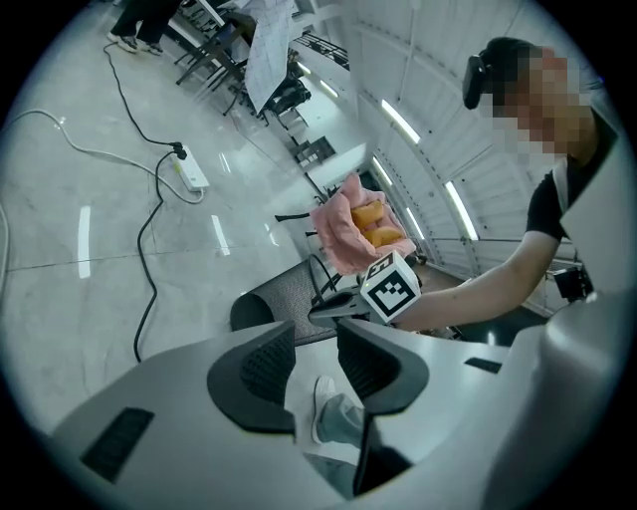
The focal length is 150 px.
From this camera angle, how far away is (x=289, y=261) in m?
0.860

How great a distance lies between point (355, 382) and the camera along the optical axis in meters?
0.077

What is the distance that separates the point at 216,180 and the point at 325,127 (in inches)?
212.27

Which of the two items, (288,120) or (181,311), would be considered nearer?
(181,311)

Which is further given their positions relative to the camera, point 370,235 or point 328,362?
point 370,235

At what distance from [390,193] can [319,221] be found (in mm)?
5399

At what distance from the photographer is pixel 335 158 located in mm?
4406

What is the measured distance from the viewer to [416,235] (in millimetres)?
4983

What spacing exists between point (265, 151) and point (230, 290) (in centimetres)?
183.1

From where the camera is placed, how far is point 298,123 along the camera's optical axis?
4279mm

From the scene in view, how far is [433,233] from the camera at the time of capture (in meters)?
4.288

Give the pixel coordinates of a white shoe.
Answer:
(323, 403)

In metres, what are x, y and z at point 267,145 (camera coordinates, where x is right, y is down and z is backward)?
(-0.729, -1.536, -1.910)

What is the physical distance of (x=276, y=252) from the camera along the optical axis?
30.71 inches

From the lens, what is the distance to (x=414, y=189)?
4139 millimetres

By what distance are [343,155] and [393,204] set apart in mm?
2595

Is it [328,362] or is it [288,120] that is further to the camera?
[288,120]

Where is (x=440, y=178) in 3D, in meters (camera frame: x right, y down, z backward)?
(2.883, -1.647, -2.716)
